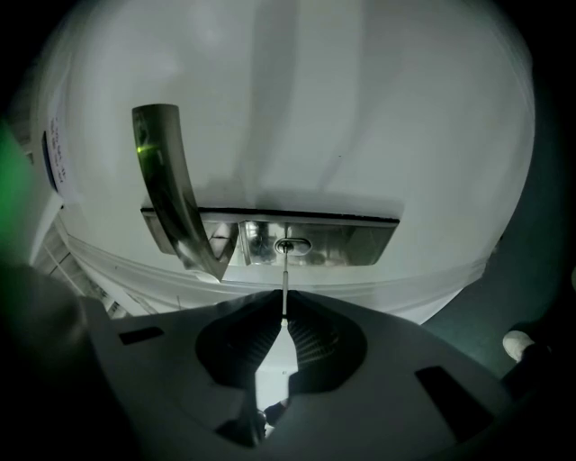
* **Euclidean the keyhole at pixel column 292, row 245–the plate at pixel column 355, row 241:** 7.3 centimeters.
* **depth to the lever at pixel column 171, row 194:** 6.1 centimeters.
* **depth of the point at column 357, row 246:** 15.2 centimeters.
* **the plate at pixel column 355, row 241 depth from viewpoint:** 14.8 centimeters.
* **z offset the point at column 404, row 260 from the point at column 282, row 235:** 4.3 centimeters.
